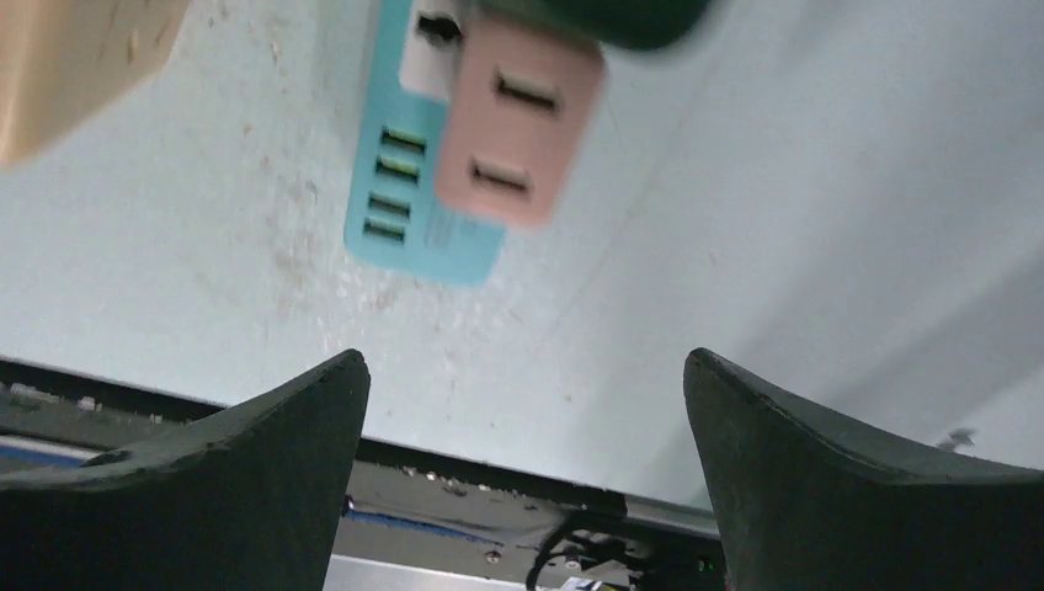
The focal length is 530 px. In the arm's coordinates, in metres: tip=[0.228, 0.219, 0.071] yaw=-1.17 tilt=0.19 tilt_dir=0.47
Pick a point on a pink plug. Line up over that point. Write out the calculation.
Pink plug: pixel (516, 123)
Where the gripper would land: (527, 226)
Gap right in the image: about 0.000 m
Gap up in the image: about 0.071 m
Image right, in the arm's axes = (cos(yaw), sin(yaw)) = (cos(-1.17), sin(-1.17)) = (0.390, -0.921)
Image up, in the arm's axes = (-sin(yaw), cos(yaw)) = (0.921, 0.390)
Move = gap right * image right + gap up * image up = 0.000 * (0.390, -0.921) + 0.071 * (0.921, 0.390) = (0.065, 0.028) m
New position = tip + move = (0.228, 0.219) + (0.065, 0.028) = (0.293, 0.247) m
Distance to move = sqrt(0.065^2 + 0.028^2) = 0.071 m
Lined up to begin with (within 0.02 m)? 0.071 >= 0.02, so no
